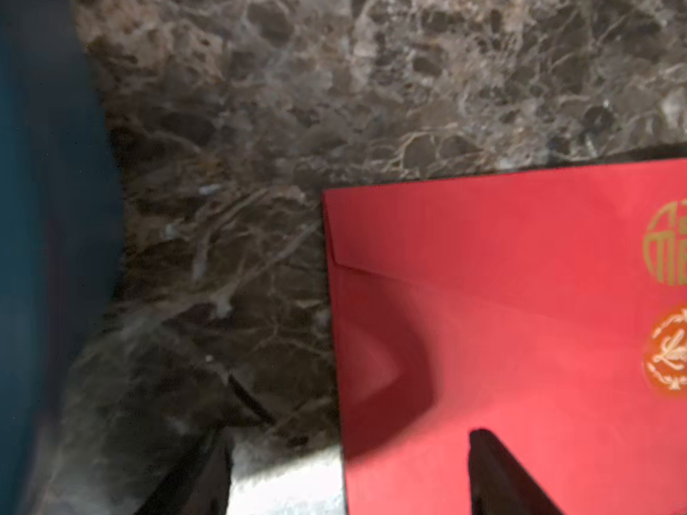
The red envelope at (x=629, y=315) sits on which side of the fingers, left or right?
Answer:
right
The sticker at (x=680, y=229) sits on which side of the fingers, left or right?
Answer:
right
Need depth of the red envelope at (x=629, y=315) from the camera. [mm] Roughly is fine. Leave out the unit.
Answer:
120
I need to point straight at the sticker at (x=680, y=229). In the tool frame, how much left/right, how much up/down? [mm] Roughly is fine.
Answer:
right: 105 / up: 31
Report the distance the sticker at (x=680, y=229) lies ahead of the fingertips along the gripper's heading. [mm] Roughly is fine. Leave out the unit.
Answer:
46
